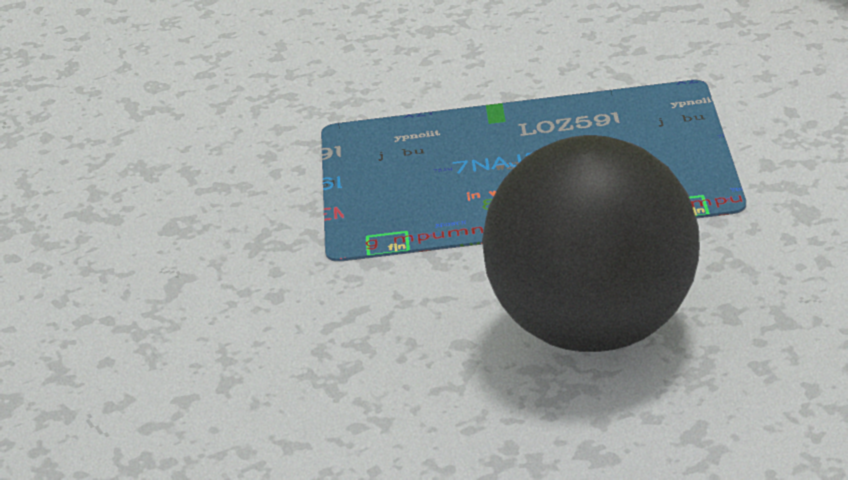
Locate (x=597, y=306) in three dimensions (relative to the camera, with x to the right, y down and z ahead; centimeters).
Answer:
(3.1, 1.2, 38.5)

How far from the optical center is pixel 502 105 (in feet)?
1.588

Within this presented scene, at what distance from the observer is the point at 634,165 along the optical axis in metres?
0.389

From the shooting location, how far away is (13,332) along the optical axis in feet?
1.420

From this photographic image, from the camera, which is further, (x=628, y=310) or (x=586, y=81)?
(x=586, y=81)

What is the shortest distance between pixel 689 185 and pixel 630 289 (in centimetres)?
7.1

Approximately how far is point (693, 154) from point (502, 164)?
4.0cm

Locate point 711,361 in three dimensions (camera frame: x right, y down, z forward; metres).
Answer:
(0.053, 0.022, 0.401)

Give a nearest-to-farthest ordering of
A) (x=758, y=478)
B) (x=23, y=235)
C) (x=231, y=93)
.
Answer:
(x=758, y=478) → (x=23, y=235) → (x=231, y=93)

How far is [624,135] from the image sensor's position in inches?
18.43

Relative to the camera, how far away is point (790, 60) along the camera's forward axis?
48.9 cm

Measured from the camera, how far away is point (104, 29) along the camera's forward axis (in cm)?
53.7

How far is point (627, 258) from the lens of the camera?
382 mm

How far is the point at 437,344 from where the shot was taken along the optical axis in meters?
0.414

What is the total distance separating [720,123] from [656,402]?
0.095 m

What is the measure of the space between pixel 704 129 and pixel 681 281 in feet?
0.273

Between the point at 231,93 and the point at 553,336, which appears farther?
the point at 231,93
